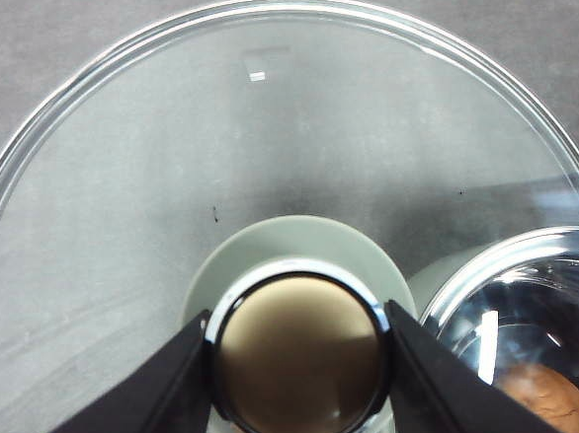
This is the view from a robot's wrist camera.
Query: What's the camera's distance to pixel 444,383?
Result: about 8.5cm
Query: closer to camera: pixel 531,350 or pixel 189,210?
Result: pixel 531,350
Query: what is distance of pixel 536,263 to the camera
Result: about 30.6cm
